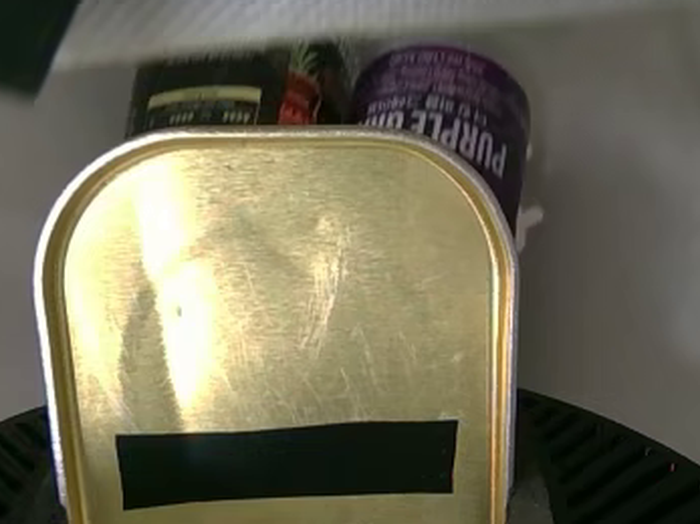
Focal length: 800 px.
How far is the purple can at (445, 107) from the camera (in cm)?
23.6
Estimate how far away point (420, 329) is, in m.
0.093
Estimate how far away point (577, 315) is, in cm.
24.4
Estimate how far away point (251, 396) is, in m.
0.093
